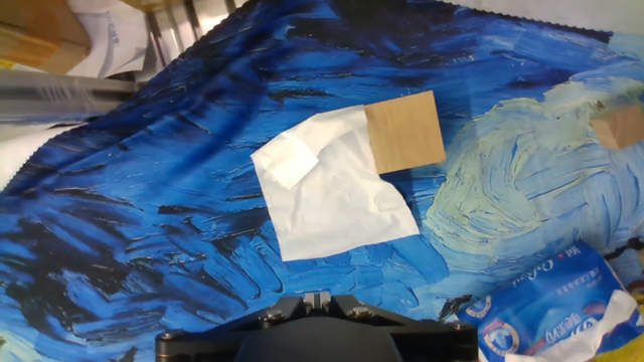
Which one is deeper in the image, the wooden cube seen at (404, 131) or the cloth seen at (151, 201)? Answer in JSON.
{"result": "cloth"}
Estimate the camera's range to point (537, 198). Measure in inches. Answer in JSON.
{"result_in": 17.1}
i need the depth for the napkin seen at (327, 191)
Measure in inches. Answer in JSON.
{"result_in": 17.2}
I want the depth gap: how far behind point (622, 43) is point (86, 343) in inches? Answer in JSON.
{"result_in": 3.2}
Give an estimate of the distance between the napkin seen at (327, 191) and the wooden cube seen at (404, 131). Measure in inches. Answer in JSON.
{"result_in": 3.9}
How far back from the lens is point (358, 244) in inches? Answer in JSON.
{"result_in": 17.7}
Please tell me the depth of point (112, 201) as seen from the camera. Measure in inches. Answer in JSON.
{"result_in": 18.3}
